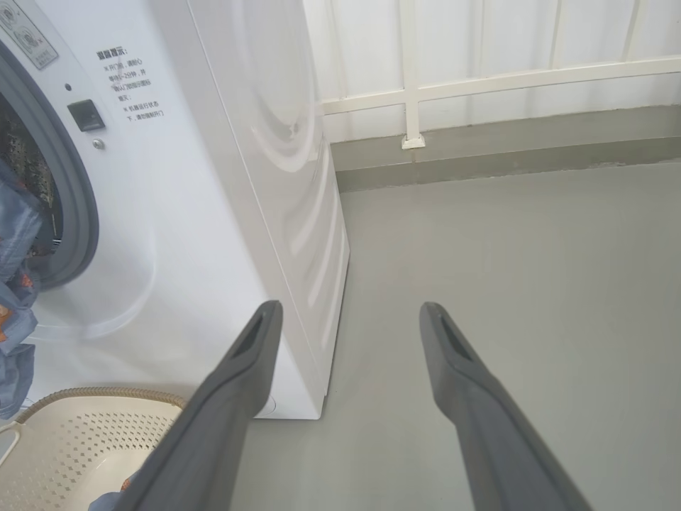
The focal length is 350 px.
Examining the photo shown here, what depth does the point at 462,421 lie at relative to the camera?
7.4 centimetres

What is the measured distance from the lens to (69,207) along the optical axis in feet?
1.09

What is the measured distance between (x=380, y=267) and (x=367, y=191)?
1.283 ft

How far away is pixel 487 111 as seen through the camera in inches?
47.65

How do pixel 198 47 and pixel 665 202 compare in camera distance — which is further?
pixel 665 202

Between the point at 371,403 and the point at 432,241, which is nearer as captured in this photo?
the point at 371,403

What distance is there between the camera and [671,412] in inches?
17.37

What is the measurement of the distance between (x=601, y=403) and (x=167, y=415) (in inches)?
23.97

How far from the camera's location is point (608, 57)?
0.97 meters

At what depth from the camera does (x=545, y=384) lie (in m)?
0.51

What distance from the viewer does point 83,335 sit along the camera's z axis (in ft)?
1.43

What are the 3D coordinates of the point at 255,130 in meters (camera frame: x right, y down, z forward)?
(-0.083, -0.121, 0.350)

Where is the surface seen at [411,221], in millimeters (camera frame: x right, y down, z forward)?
(186, -89, 941)

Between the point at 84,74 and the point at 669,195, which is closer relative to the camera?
the point at 84,74

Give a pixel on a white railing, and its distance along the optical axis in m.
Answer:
(525, 77), 1.021 m

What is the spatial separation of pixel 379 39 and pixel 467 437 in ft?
3.83

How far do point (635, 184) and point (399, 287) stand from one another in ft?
2.27

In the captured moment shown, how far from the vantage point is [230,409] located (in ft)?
0.23
